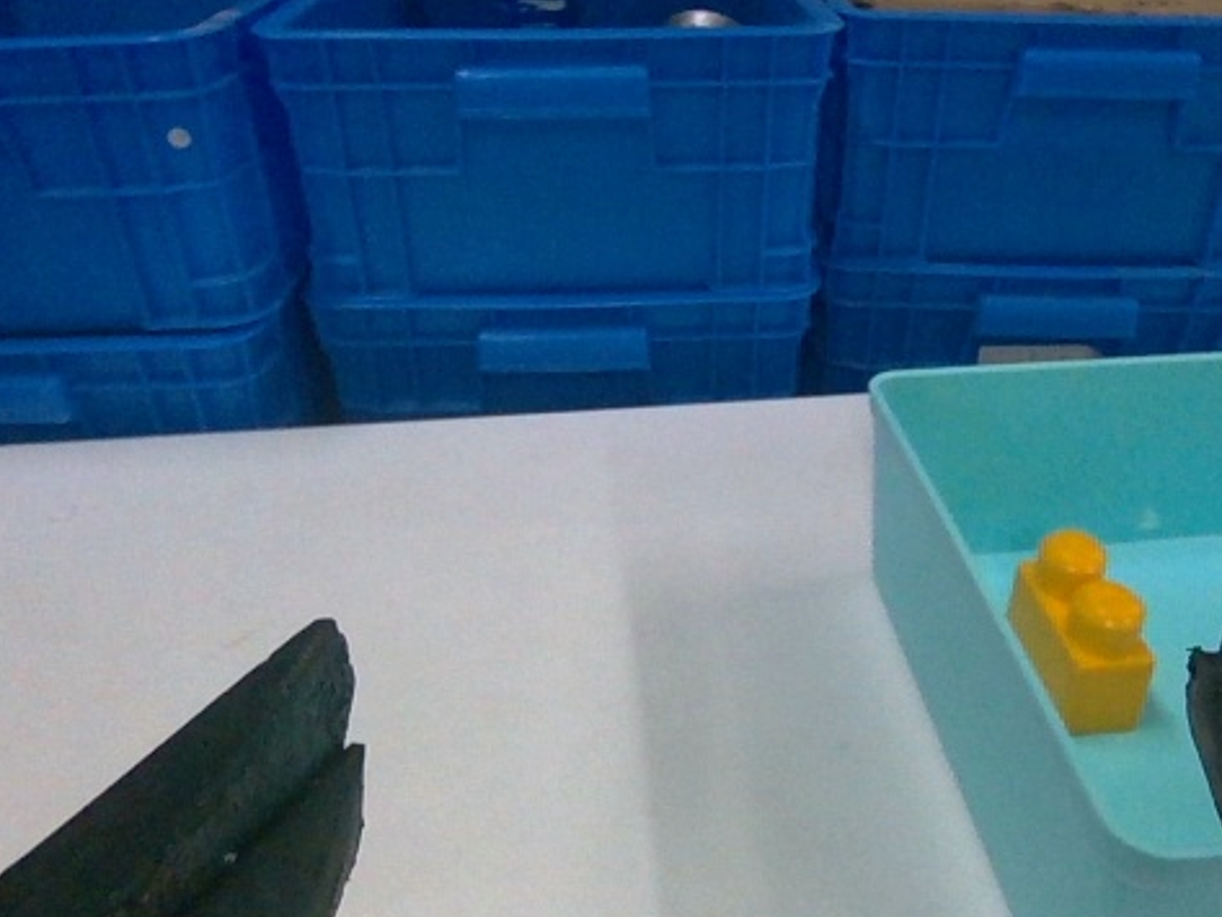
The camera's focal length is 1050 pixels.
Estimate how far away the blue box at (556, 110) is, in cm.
57.4
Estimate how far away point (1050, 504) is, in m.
0.484
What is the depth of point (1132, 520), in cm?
49.4
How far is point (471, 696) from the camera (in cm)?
42.3
